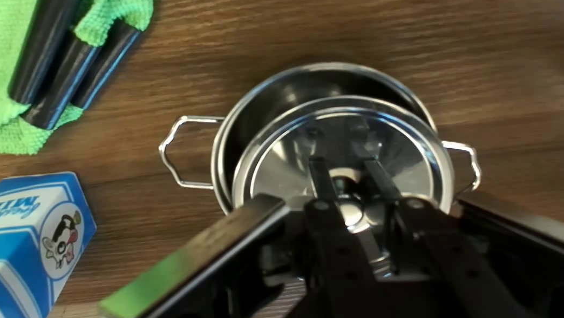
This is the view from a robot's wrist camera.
- the point at <121, 172> camera depth (cm): 21.4
- the point at <60, 202> observed depth (cm): 19.6
- true distance the point at <121, 172> to the lid at <334, 134> (cm): 12.1
- the pot at <262, 113> z-depth (cm): 17.2
- the lid at <334, 134> distance to camera (cm): 16.4
